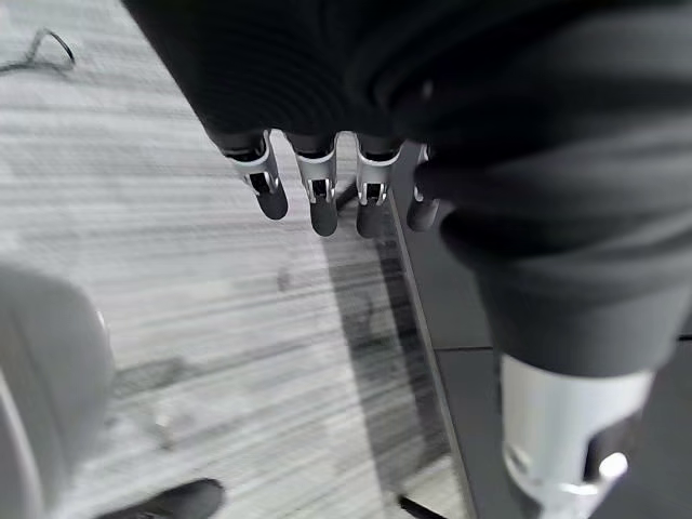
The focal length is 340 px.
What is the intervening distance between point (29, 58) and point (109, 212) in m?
0.288

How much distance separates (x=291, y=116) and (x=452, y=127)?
0.041 meters

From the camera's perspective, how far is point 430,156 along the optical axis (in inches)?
2.78

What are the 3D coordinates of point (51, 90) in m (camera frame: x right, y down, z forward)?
(-0.497, -0.322, 0.556)

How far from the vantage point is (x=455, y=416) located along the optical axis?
1.766 feet

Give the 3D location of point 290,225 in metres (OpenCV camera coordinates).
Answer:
(-0.129, -0.121, 0.714)

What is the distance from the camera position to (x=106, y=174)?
1.876 ft

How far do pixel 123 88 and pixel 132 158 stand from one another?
0.137 m

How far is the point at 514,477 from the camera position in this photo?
0.321ft

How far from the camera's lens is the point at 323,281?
73.1cm

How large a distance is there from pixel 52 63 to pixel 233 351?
0.579m

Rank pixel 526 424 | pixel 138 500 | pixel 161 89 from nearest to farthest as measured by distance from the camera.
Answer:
pixel 526 424
pixel 138 500
pixel 161 89

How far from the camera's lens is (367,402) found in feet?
2.394

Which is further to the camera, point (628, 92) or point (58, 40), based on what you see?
point (58, 40)

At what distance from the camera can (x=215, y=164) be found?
2.165ft

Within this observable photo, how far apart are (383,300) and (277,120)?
0.727 m

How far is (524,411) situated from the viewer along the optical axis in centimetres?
8.6

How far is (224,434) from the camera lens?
1.889 feet

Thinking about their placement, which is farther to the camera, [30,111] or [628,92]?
[30,111]

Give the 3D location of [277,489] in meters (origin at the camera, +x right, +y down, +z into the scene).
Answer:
(-0.130, 0.367, 0.605)

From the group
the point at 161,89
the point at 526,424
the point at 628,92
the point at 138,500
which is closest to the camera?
the point at 628,92

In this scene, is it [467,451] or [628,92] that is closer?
[628,92]

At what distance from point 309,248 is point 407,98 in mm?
674
